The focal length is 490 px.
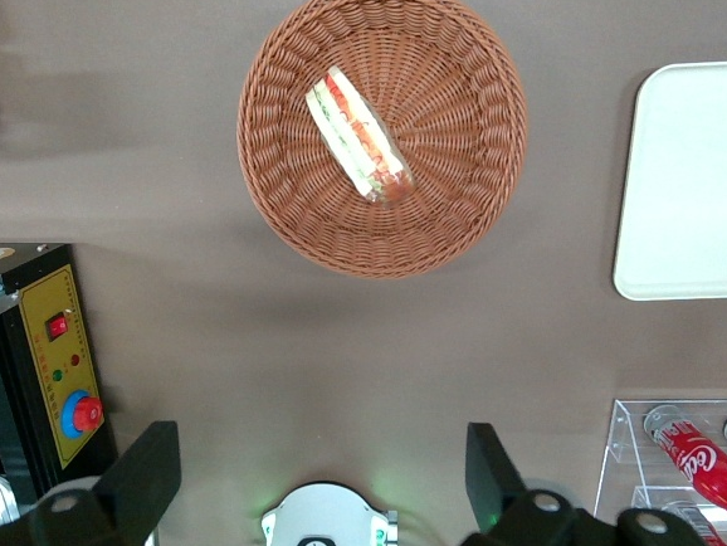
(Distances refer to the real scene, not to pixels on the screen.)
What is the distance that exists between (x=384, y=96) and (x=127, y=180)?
31.6cm

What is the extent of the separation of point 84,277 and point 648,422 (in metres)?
0.763

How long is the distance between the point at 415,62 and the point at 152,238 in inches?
14.59

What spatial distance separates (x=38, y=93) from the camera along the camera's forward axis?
0.545 meters

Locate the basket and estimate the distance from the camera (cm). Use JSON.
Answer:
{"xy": [455, 205], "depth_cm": 55.1}

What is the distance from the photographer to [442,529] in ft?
2.414

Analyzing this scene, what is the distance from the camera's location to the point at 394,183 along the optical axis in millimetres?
435

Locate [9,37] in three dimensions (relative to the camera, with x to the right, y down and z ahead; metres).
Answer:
(-0.384, -0.256, 0.526)

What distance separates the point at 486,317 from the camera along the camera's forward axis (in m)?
0.617

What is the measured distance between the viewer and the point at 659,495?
694mm

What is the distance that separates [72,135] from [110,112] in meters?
0.055

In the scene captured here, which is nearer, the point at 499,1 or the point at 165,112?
the point at 499,1

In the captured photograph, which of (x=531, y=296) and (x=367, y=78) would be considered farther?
(x=531, y=296)

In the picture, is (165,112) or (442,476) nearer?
(165,112)

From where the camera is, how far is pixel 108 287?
621mm

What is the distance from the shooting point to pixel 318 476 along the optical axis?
0.710 m

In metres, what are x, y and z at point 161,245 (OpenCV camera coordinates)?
(-0.249, -0.033, 0.600)

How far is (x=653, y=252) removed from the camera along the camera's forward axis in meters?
0.579

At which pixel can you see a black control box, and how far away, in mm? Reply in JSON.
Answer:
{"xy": [45, 367], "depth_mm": 556}
